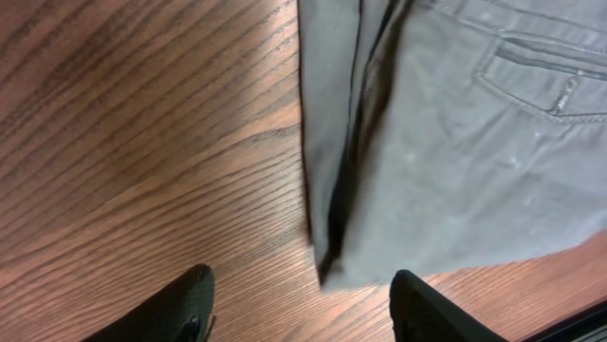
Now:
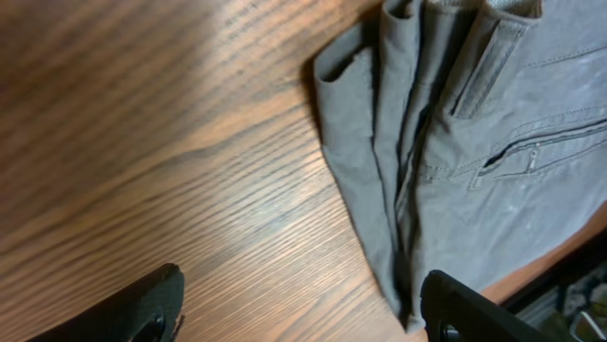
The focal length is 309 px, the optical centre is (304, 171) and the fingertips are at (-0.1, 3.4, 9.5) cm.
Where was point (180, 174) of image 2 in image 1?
[259, 152]
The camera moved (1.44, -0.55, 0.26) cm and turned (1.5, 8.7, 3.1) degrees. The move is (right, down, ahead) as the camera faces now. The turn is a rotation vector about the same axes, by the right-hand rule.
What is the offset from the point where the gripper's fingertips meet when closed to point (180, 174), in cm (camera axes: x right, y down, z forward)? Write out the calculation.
Match in image 1: (259, 152)
Lens distortion: small
With the camera's turn undone = (259, 152) rotated by (-1.5, -8.7, -3.1) degrees = (209, 163)
Disparity in x = 209 - 180 = 29 px
Pixels from centre = 209 - 304 = -95 px
Depth = (focal length × move right - pixels from centre × move ahead) / disparity = (309 × 1.44 - (-95) × 0.26) / 29 = (444.96 - (-24.7)) / 29 = 469.66 / 29 = 16.2 cm
Right of the camera = (x - centre x) × depth / focal length = (180 - 304) × 16.2 / 309 = -6.5 cm
Down from the camera = (y - centre y) × depth / focal length = (174 - 171) × 16.2 / 309 = 0.2 cm
Offset = (right, down, depth) - fingertips = (-6.5, 0.2, 16.2) - (-0.1, 3.4, 9.5) = (-6.4, -3.2, 6.7) cm
If I closed now, would that point be between the fingertips? no
